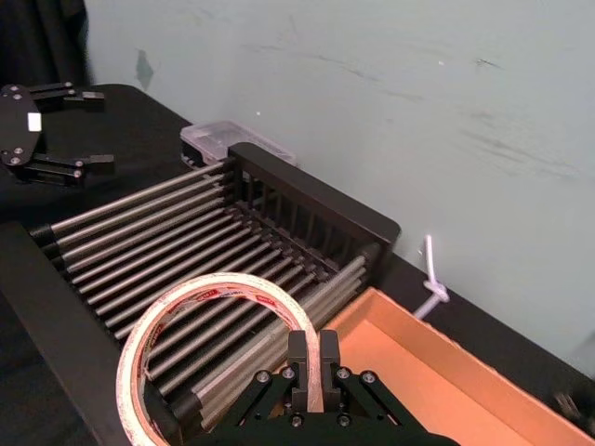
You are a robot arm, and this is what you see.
the depth at pixel (190, 302)?
(A) 89.4 centimetres
(B) 19.1 centimetres
(C) 41.3 centimetres
(D) 8.8 centimetres
Answer:
B
Can you tell me whether pixel (150, 36) or pixel (225, 307) is closer to the camera?
(A) pixel (225, 307)
(B) pixel (150, 36)
Answer:
A
Quick one: depth of pixel (407, 373)?
(A) 56.8 centimetres
(B) 31.1 centimetres
Answer:
B
i need the depth for pixel (512, 38)
(A) 19.1 centimetres
(B) 28.4 centimetres
(C) 12.8 centimetres
Answer:
B
